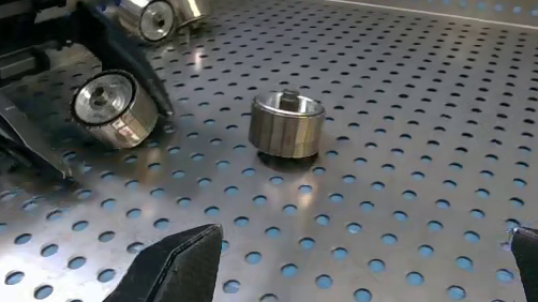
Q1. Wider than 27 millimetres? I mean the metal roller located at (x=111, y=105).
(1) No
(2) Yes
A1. (2)

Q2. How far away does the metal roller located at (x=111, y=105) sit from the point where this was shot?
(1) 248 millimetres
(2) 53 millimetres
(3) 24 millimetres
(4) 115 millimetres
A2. (1)

